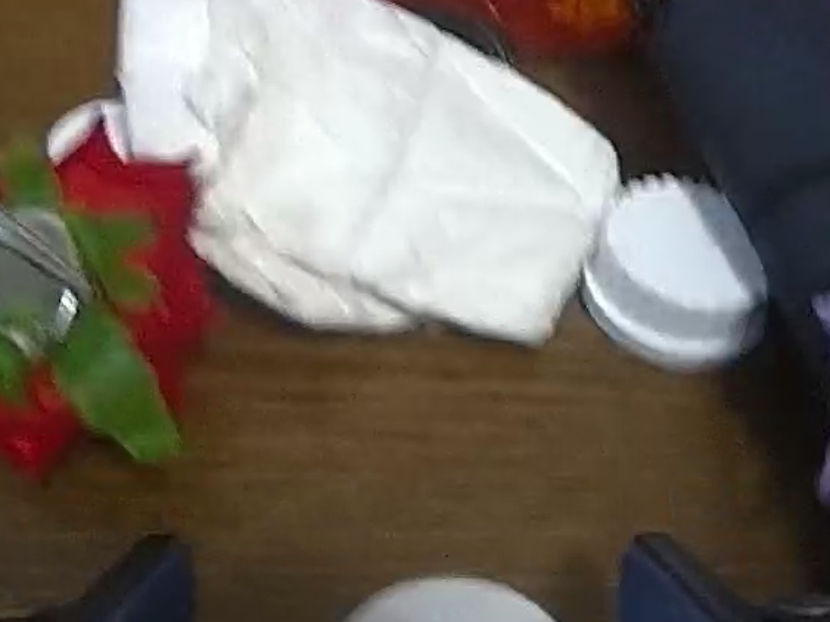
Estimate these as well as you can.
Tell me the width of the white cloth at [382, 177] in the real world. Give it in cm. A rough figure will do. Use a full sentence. Edge to edge, the white cloth at [382, 177] spans 10 cm.
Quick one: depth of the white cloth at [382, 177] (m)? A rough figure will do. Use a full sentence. The white cloth at [382, 177] has a depth from the camera of 0.22 m.
